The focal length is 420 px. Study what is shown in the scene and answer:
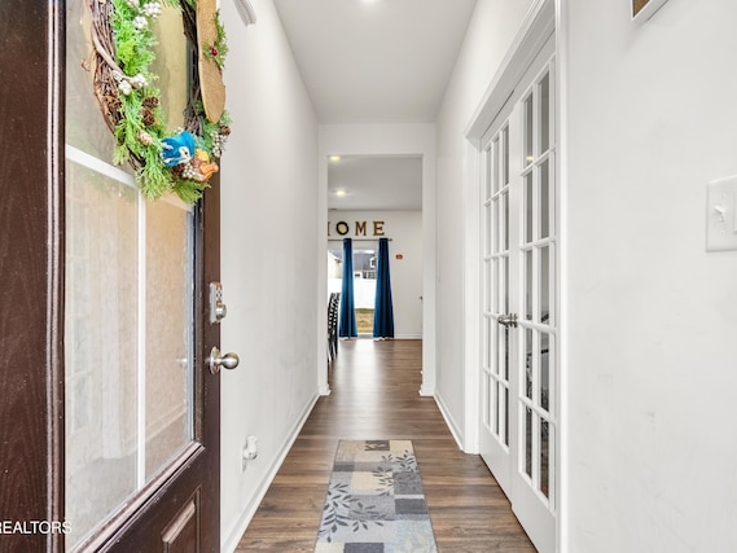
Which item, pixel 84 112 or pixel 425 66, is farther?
pixel 425 66

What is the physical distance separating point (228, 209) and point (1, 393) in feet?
4.24

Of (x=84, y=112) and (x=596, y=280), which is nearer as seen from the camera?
(x=84, y=112)

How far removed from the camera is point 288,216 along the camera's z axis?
2.84 m

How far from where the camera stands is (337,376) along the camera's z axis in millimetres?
5032

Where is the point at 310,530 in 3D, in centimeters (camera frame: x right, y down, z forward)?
(-26, 113, 187)

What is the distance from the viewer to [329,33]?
2.74m

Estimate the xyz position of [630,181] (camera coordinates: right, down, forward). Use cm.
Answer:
(60, -22, 96)

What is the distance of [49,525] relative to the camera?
542 millimetres

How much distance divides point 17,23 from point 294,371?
268 centimetres

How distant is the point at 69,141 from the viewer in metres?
0.65

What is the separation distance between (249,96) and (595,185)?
5.07ft

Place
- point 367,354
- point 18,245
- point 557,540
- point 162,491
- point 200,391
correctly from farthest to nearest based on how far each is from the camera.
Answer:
point 367,354 > point 557,540 > point 200,391 > point 162,491 > point 18,245

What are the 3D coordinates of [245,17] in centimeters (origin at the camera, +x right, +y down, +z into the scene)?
(-55, -115, 188)

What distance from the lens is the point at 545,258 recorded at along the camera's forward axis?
1.72 meters

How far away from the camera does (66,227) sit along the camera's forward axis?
2.06 feet

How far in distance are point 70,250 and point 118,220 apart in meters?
0.13

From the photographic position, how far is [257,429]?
2.07 metres

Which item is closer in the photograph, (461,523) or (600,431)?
(600,431)

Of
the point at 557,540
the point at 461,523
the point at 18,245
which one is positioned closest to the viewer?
the point at 18,245

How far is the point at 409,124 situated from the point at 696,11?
363 cm

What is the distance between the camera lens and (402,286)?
894 cm

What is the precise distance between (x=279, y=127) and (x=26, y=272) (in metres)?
2.25
